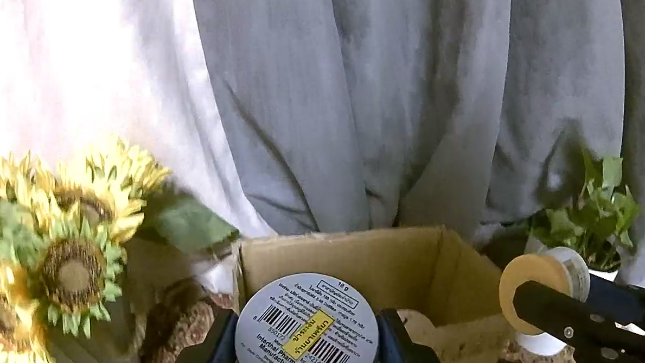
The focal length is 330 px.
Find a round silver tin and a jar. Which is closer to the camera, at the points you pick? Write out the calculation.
Round silver tin: at (305, 341), depth ≈ 10.1 cm
Jar: at (523, 272), depth ≈ 13.1 cm
Compare the depths: 10.1 < 13.1
Closer: round silver tin
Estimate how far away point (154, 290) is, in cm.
41.0
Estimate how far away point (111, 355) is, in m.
0.250
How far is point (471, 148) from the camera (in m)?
0.311
